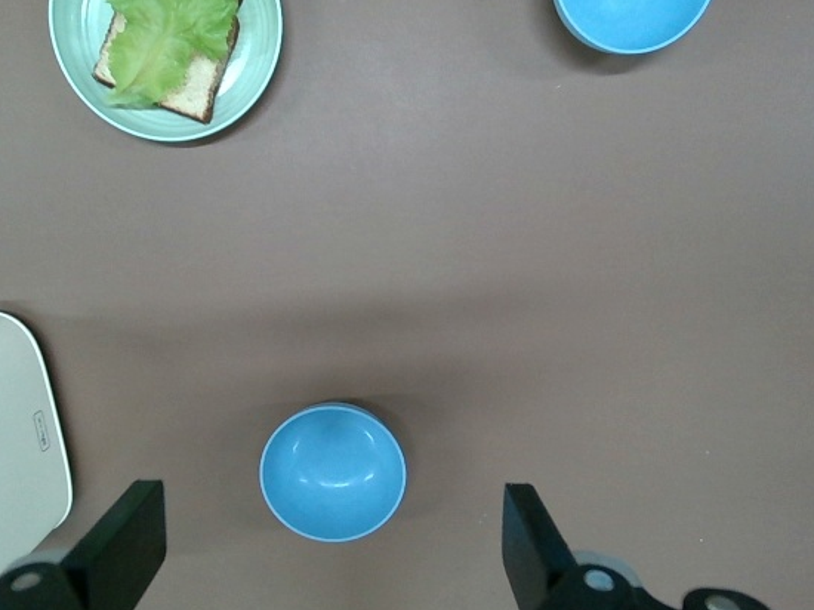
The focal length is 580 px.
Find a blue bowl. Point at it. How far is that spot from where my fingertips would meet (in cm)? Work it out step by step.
Where the fingertips would meet: pixel (337, 495), depth ≈ 16.4 cm
Blue bowl: pixel (333, 473), depth ≈ 57.0 cm
Forward = object depth − fingertip depth = 57.0 − 16.4 = 40.6 cm
Right of the fingertips ≈ -2.9 cm
Down from the fingertips ≈ 13.1 cm
Distance = √(forward² + right² + down²) = √(40.6² + (-2.9)² + 13.1²) = 42.8 cm
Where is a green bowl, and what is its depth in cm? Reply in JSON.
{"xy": [80, 14], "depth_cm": 50.0}
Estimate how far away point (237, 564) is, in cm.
60.1
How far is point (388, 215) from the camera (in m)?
0.54
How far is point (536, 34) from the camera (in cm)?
51.3
